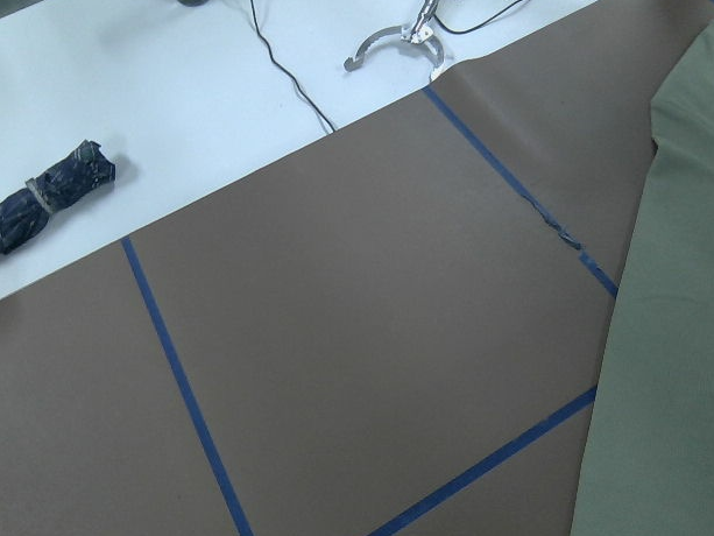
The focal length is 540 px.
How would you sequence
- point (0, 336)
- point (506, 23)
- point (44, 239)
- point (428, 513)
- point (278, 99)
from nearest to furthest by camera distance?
1. point (428, 513)
2. point (0, 336)
3. point (44, 239)
4. point (278, 99)
5. point (506, 23)

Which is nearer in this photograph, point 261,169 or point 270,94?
point 261,169

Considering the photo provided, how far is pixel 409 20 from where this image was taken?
749 millimetres

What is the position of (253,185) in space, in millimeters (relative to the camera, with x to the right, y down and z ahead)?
(-112, -88, 584)

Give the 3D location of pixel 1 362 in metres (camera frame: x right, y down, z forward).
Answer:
(-0.336, 0.090, 0.508)

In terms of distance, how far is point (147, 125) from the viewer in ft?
2.24

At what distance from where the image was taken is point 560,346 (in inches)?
18.87

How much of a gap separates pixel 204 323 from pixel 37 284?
18.4 cm

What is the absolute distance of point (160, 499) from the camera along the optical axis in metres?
0.44

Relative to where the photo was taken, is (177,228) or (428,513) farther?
(177,228)

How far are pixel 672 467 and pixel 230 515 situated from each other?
0.35 m

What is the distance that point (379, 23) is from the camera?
0.75 meters

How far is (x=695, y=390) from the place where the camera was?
1.464 feet

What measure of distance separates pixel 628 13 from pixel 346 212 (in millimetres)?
454

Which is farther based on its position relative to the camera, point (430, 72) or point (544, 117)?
point (430, 72)

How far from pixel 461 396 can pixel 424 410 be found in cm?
3.4

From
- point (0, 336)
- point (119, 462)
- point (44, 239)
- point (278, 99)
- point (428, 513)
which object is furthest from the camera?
point (278, 99)

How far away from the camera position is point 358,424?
0.46 m

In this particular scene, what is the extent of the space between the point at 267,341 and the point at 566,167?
1.171 feet

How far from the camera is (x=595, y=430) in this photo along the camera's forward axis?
44.2cm

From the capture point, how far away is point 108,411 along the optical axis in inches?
18.82

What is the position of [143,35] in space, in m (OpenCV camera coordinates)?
(-0.305, -0.333, 0.775)

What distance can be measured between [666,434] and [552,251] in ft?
0.61
